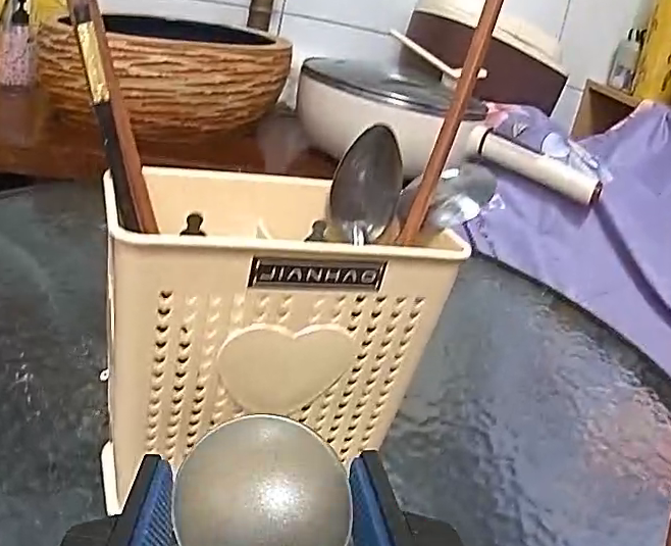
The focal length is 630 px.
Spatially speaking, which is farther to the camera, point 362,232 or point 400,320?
point 362,232

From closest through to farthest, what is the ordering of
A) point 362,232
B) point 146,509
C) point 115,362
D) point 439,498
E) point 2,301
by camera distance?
point 146,509 < point 115,362 < point 362,232 < point 439,498 < point 2,301

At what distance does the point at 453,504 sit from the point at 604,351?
0.302m

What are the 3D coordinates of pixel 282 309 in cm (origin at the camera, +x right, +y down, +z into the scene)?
(-2.0, 1.4, 23.4)

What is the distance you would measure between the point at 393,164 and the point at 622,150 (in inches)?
36.96

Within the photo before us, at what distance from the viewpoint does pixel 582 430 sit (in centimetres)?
43.8

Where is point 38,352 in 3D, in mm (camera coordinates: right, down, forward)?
(-192, 51, 371)

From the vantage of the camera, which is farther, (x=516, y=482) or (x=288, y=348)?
(x=516, y=482)

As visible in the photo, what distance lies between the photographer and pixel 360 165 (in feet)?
0.917

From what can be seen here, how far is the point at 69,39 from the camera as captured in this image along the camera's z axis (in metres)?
0.724

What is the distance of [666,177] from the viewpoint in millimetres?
978

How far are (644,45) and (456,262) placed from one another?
1.192 metres

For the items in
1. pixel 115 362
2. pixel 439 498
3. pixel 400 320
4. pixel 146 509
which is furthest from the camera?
pixel 439 498

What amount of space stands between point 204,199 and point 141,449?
11.3cm

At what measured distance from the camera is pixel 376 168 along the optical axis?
28.0cm

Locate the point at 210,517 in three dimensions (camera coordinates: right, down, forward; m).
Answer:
(-0.024, 0.049, 0.117)

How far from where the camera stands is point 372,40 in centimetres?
118.7

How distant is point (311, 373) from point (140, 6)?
3.419ft

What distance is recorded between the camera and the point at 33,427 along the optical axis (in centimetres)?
31.2

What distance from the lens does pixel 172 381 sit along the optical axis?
9.20 inches

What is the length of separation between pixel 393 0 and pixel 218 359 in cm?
109.7

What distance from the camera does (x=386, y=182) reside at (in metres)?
0.281

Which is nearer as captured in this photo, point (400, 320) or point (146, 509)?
point (146, 509)
